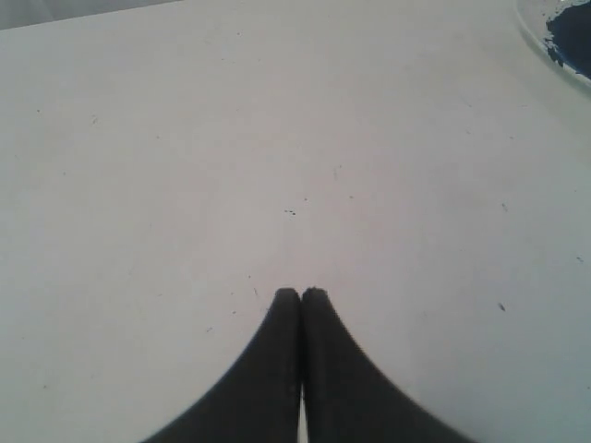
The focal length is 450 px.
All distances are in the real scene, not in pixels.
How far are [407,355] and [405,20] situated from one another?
1.208 feet

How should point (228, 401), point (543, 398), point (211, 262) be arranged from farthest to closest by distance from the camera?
point (211, 262) → point (543, 398) → point (228, 401)

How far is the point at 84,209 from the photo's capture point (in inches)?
12.85

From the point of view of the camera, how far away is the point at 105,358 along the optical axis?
0.786ft

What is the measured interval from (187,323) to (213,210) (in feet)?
0.280

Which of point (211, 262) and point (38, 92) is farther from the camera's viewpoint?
point (38, 92)

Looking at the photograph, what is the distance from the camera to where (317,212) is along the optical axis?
29.7cm

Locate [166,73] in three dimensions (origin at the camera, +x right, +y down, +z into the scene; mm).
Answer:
(-126, -126, 450)

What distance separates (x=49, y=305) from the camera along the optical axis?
0.882 feet

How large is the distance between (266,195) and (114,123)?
174mm

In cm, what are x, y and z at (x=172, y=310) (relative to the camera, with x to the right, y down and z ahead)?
(-6.8, 6.2, 25.6)

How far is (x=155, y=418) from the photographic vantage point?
0.703 feet

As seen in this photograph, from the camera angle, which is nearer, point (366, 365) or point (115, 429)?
point (366, 365)

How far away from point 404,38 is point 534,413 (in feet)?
1.171

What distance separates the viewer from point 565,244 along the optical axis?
0.849 ft

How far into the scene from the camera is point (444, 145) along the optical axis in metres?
0.332

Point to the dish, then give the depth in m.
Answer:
(553, 36), 0.405 m

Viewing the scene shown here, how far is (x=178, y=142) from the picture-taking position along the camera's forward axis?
37.0cm
